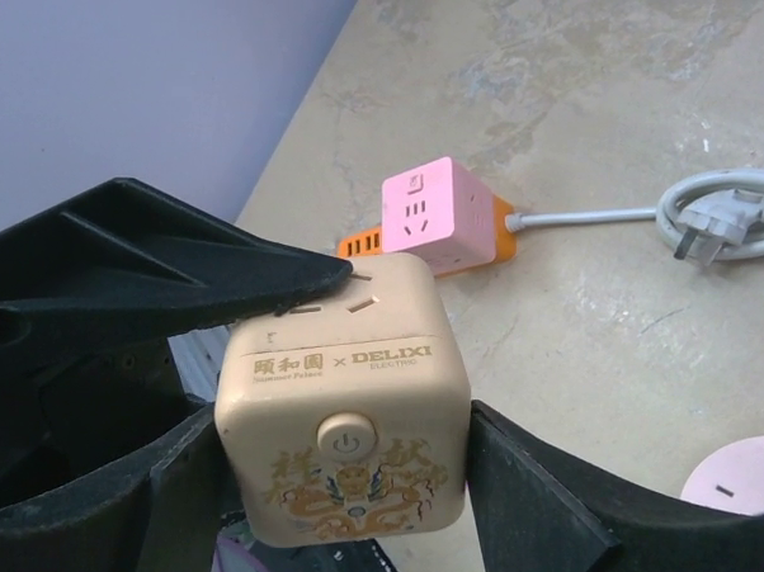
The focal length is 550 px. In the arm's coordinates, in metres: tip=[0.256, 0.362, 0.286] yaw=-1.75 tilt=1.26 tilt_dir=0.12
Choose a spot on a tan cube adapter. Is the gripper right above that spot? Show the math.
Tan cube adapter: pixel (342, 415)
Going straight down, the gripper lands at: (347, 409)
Error right in the picture ≈ 0.023 m
Error up in the picture ≈ -0.007 m
Picture right, in the arm's axes = (cos(yaw), sin(yaw)) = (cos(-1.75), sin(-1.75)) = (-0.178, -0.984)
Picture up, in the arm's axes = (-sin(yaw), cos(yaw)) = (0.984, -0.178)
Move = error right × picture right + error up × picture up = 0.023 × (-0.178, -0.984) + (-0.007) × (0.984, -0.178) = (-0.011, -0.021) m
Target = tip + move = (0.256, 0.362) + (-0.011, -0.021) = (0.245, 0.341) m
Distance to move = √((-0.011)² + (-0.021)²) = 0.024 m
Lined up (within 0.02 m)? 0.024 ≥ 0.02, so no
